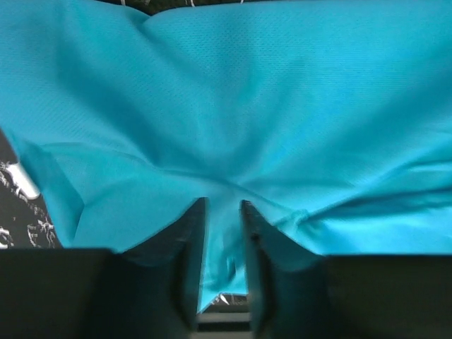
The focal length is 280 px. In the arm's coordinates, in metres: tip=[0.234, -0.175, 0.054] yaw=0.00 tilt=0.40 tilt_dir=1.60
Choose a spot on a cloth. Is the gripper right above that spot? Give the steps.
Cloth: at (306, 109)
Where the gripper would land: (224, 181)
Error right in the picture ≈ 0.047 m
Error up in the picture ≈ 0.046 m
Picture right, in the arm's axes = (cos(yaw), sin(yaw)) = (cos(0.00), sin(0.00)) = (1.000, 0.000)
Picture up, in the arm's axes = (-sin(yaw), cos(yaw)) = (0.000, 1.000)
Move = error right · picture right + error up · picture up = 0.047 · (1.000, 0.000) + 0.046 · (0.000, 1.000) = (0.047, 0.046) m
Goal = tip + move = (0.234, -0.175) + (0.047, 0.046) = (0.281, -0.129) m
Length of the move = √(0.047² + 0.046²) = 0.066 m
Lined up (within 0.02 m)? 0.066 ≥ 0.02, so no
